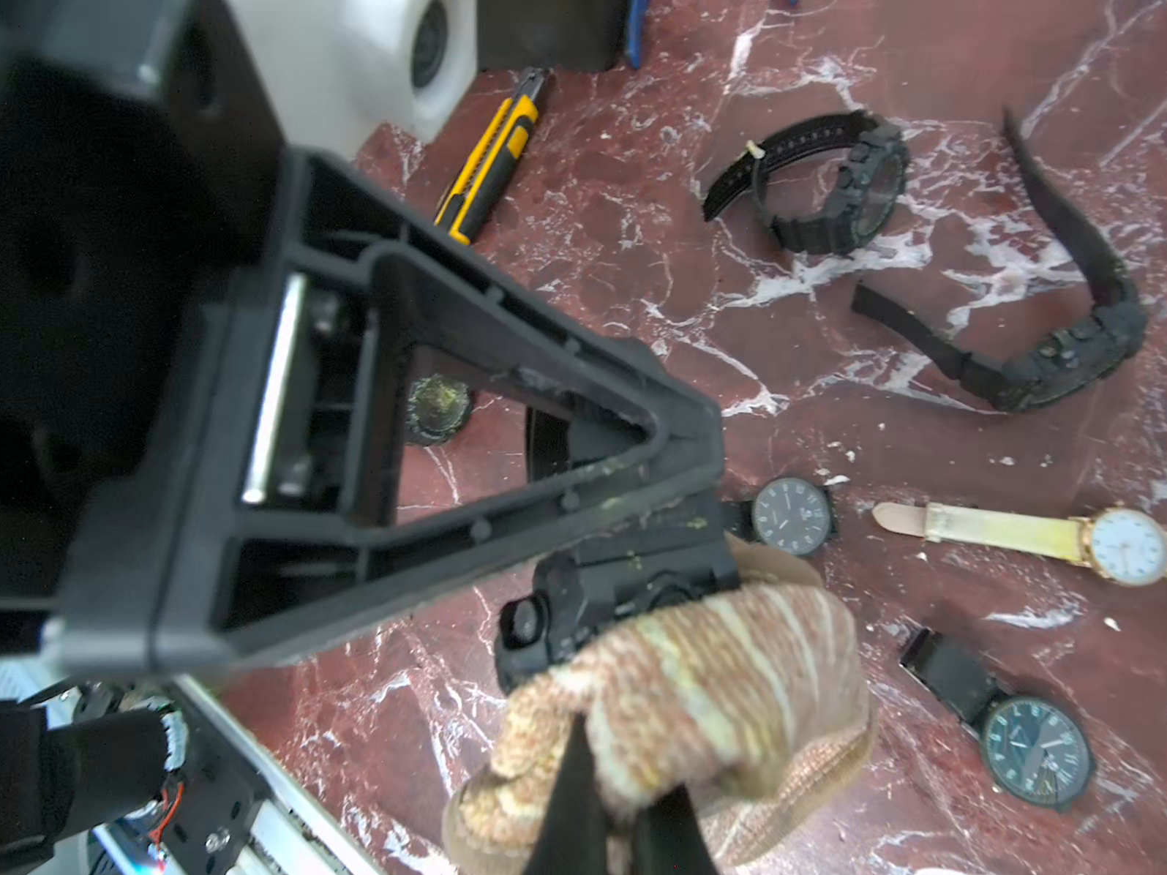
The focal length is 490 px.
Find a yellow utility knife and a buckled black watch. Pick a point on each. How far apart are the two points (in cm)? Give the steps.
Yellow utility knife: at (463, 211), depth ≈ 36.2 cm
Buckled black watch: at (858, 208), depth ≈ 24.8 cm
Gap across the image ≈ 23.8 cm
Depth gap = 36.2 - 24.8 = 11.4 cm
Straight-line distance = sqrt(gap across the image^2 + depth gap^2) = sqrt(23.8^2 + 11.4^2) = 26.4 cm
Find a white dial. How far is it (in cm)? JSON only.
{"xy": [1132, 549], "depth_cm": 21.3}
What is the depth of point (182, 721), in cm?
35.9
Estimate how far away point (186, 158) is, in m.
0.050
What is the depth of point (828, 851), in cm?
23.4
